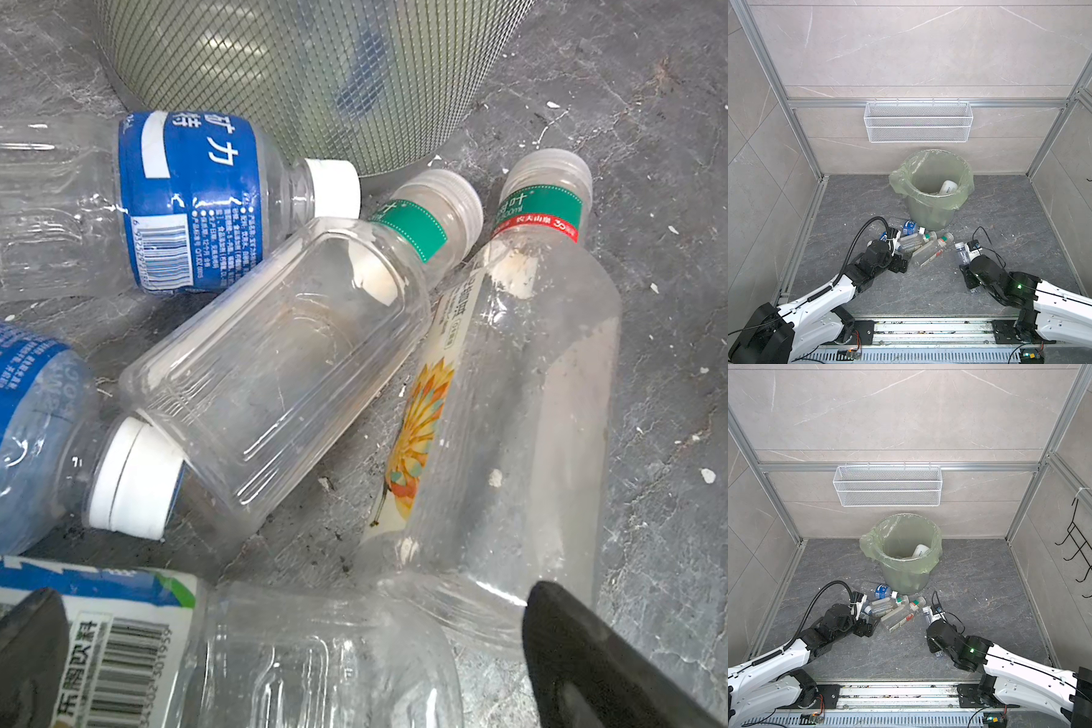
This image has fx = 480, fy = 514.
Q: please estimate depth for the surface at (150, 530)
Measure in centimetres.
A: 13.5 centimeters, roughly.
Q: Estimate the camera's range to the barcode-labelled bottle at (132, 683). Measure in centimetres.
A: About 9.9 centimeters from the camera.
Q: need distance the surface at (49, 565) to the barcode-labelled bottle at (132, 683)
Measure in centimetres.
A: 3.4 centimeters or so.
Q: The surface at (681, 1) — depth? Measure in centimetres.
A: Its depth is about 44.3 centimeters.
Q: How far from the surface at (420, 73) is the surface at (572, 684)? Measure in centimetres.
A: I'd say 19.3 centimeters.
